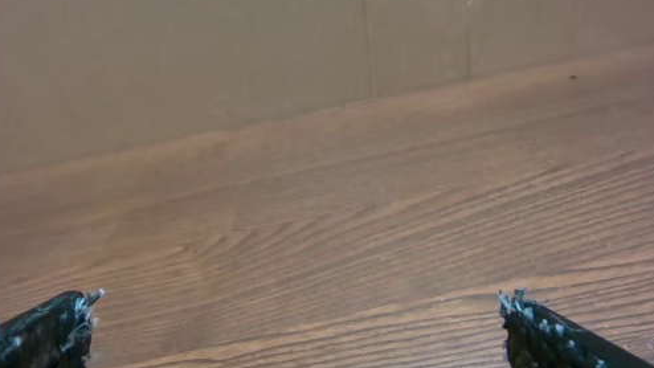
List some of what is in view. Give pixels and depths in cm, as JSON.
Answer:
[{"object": "brown cardboard wall", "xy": [211, 19], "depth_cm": 54.1}]

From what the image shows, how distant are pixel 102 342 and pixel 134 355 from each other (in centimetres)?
3.3

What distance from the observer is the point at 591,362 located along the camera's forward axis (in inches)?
2.88

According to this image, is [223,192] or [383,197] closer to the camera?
[383,197]

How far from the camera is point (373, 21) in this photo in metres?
0.577

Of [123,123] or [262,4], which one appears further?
[123,123]

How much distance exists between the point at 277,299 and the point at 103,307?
0.145 meters

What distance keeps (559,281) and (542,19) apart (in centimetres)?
45.6

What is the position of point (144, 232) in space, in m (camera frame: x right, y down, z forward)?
(-0.183, 0.048, 0.424)

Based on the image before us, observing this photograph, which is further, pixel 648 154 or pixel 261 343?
pixel 648 154

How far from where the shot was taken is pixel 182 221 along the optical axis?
1.413ft

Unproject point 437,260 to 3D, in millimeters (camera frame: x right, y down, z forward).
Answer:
(84, 58, 337)

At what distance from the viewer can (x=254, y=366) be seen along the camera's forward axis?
0.922ft

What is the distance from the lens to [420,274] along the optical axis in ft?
1.074

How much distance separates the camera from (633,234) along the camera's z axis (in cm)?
33.0

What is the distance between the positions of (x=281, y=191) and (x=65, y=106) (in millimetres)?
351

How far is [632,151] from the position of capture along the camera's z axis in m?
0.418

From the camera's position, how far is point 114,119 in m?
0.586
